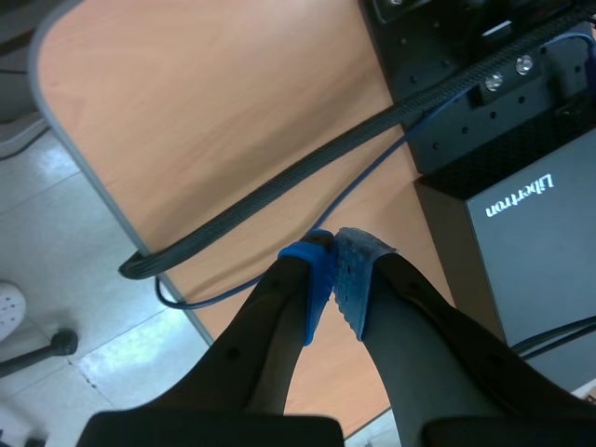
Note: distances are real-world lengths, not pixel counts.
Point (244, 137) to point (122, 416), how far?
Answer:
Approx. 26.1 centimeters.
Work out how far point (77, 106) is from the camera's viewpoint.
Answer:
Approx. 25.6 centimeters.
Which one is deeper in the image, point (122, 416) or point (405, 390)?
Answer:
Point (405, 390).
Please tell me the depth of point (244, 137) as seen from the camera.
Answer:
Approx. 28.8 centimeters.
